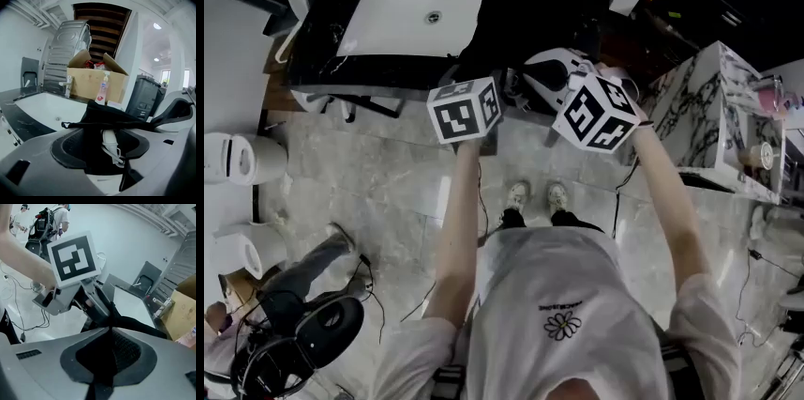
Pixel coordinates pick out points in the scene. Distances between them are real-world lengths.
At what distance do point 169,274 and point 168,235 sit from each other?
2052 millimetres

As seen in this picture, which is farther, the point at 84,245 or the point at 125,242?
the point at 125,242

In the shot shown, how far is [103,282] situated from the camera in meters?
2.558

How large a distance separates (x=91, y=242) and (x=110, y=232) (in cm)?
254.7

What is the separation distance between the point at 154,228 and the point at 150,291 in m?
2.099

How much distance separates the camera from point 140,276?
2.071 metres

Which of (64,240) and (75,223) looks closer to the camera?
(64,240)

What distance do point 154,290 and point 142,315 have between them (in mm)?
845

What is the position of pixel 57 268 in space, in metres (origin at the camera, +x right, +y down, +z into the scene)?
(-0.056, -0.043, 0.096)

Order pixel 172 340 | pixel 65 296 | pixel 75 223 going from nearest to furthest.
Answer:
pixel 65 296 → pixel 172 340 → pixel 75 223

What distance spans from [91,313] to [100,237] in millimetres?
2560

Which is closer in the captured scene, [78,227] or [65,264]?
[65,264]

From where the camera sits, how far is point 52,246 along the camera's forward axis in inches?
3.32

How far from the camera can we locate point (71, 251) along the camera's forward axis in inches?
3.51

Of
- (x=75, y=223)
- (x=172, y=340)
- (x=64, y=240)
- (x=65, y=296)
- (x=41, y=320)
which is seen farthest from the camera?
(x=75, y=223)

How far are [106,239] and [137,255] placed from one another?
1038mm

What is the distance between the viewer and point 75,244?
8.6 cm

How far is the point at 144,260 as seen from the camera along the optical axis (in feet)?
6.214

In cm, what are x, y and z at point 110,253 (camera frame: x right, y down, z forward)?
(34.3, -145.9, 202.9)

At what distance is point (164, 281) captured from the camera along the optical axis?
0.832 metres

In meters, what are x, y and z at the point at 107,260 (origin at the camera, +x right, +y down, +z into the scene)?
(0.266, -1.258, 2.168)

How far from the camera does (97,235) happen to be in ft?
6.073

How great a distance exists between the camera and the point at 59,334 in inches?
41.12
